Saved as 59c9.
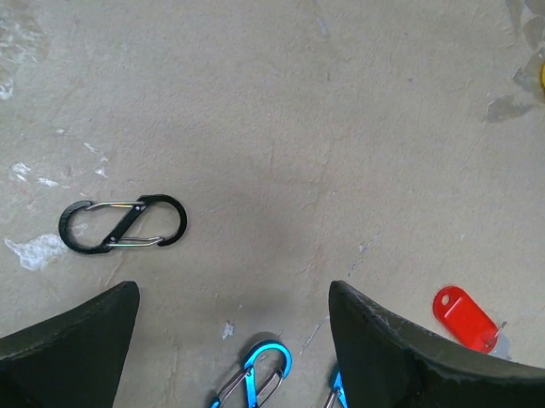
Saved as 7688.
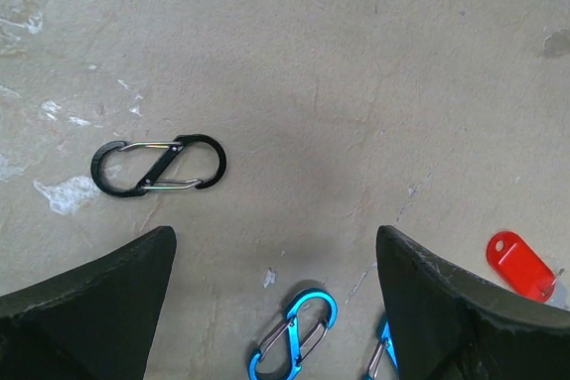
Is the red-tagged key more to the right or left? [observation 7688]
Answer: right
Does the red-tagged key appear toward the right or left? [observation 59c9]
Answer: right
